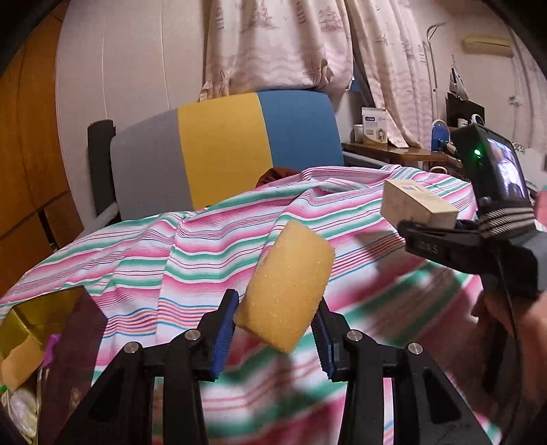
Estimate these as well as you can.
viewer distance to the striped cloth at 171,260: 24.3 cm
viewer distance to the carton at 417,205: 17.5 cm
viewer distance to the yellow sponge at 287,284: 10.5 cm
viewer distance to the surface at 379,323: 15.2 cm
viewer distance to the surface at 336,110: 113.0 cm
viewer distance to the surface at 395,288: 18.4 cm
